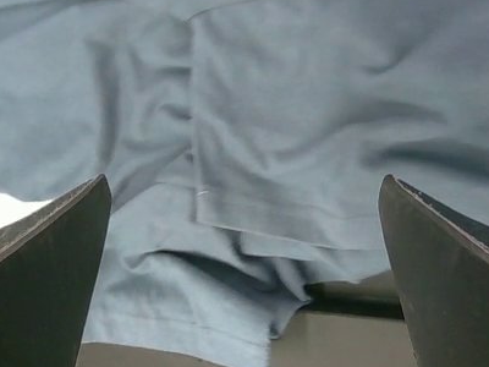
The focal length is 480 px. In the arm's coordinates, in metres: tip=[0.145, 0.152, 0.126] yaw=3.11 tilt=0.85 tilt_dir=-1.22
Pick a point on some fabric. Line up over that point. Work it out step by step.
Fabric: pixel (261, 25)
Spot straight below the gripper: (322, 149)
Gap right in the picture ≈ -0.032 m
Gap up in the picture ≈ 0.062 m
Picture right, in the arm's axes = (cos(yaw), sin(yaw)) = (cos(3.11), sin(3.11)) = (-1.000, 0.032)
Picture up, in the arm's axes = (-sin(yaw), cos(yaw)) = (-0.032, -1.000)
Move = gap right × picture right + gap up × picture up = -0.032 × (-1.000, 0.032) + 0.062 × (-0.032, -1.000) = (0.030, -0.063) m
New position = tip + move = (0.145, 0.152) + (0.030, -0.063) = (0.175, 0.089) m
Distance to move = √(0.030² + (-0.063)²) = 0.070 m
Lined up already (within 0.02 m)? 0.070 ≥ 0.02, so no
